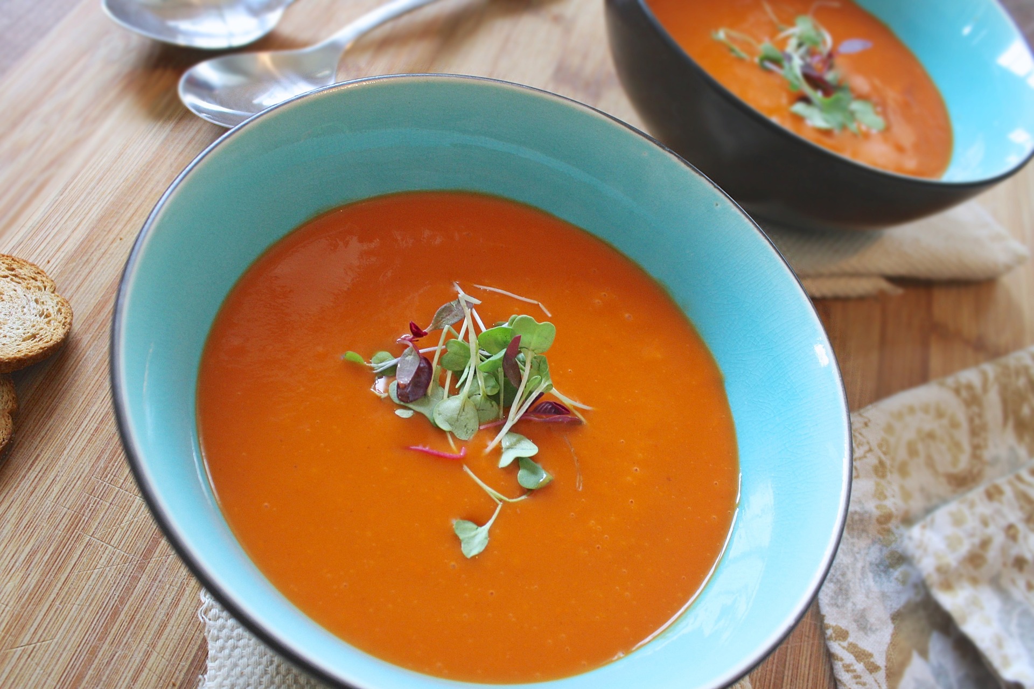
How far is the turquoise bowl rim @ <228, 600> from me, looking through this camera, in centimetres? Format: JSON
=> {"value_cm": 20.5}
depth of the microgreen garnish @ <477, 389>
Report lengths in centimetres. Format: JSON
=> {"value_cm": 26.7}
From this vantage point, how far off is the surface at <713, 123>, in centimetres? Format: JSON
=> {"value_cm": 30.5}
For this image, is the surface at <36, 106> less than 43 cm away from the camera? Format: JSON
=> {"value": true}
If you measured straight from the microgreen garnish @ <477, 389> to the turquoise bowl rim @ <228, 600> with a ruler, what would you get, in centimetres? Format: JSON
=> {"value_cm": 8.4}
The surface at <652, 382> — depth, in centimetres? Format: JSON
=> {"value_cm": 27.8}
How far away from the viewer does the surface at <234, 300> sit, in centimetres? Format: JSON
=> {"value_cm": 26.6}
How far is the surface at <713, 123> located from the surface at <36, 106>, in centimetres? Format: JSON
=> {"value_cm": 18.5}
